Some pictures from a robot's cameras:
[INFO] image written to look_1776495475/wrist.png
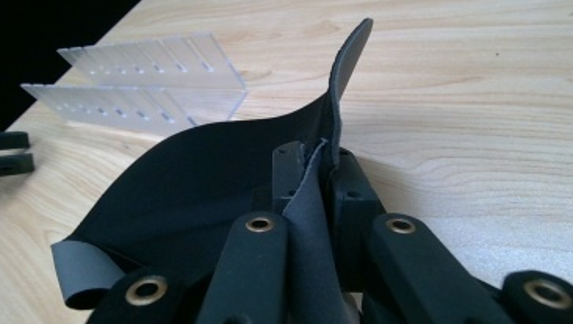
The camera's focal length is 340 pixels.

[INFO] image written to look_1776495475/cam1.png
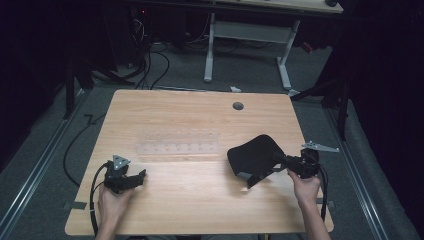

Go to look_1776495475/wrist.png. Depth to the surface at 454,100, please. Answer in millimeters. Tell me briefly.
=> About 222 millimeters.
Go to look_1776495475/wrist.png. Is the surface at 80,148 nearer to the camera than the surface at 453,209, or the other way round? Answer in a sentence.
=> That would be the surface at 453,209.
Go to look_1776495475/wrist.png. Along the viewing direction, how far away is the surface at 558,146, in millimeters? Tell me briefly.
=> About 178 millimeters from the camera.
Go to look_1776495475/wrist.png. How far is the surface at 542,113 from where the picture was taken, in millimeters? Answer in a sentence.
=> The surface at 542,113 sits about 193 millimeters away.
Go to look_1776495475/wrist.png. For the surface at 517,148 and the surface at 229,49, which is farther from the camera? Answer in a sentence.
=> The surface at 229,49 is farther.
